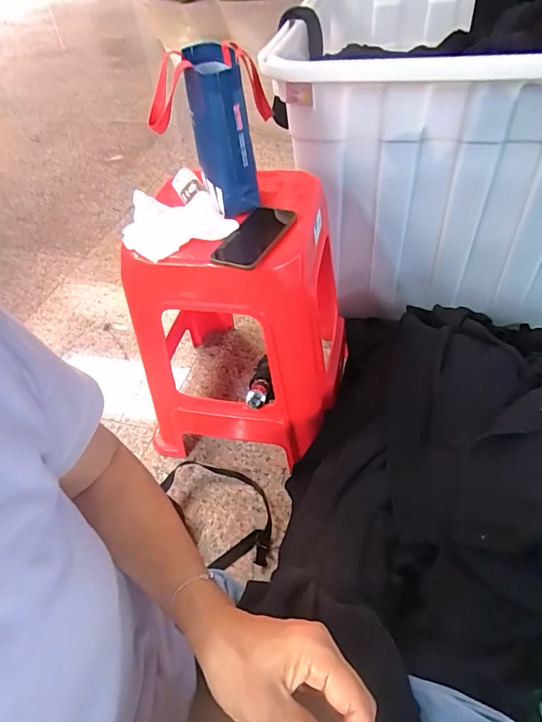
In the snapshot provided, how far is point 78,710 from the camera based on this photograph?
26.5 centimetres

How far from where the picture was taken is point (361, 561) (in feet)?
2.17

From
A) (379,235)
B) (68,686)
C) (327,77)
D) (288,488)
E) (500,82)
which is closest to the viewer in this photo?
(68,686)

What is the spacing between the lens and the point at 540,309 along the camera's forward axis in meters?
1.01

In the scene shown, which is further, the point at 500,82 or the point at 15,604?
the point at 500,82

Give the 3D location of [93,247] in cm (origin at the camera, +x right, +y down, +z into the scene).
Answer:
(-62.3, -40.0, 155.9)

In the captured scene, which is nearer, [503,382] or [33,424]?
[33,424]

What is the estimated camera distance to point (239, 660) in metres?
0.28

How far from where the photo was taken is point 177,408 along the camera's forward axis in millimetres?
882

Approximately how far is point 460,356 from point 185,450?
60.8cm

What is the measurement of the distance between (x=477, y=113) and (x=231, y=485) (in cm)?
81.4

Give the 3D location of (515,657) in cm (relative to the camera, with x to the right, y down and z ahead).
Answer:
(34.4, 41.7, 62.6)

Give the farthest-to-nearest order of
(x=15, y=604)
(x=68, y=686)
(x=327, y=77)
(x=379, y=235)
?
(x=379, y=235), (x=327, y=77), (x=68, y=686), (x=15, y=604)

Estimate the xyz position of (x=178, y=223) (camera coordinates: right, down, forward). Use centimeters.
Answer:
(-14.4, -21.6, 69.8)

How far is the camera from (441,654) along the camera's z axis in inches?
24.30

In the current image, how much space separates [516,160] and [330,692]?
872 millimetres

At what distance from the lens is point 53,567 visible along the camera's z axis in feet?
0.83

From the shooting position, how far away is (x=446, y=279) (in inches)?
43.36

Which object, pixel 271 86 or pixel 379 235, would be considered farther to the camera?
pixel 379 235

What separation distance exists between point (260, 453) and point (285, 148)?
142.9 cm

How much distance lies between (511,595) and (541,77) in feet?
2.49

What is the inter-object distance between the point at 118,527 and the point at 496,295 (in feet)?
3.27

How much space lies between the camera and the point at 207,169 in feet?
2.27
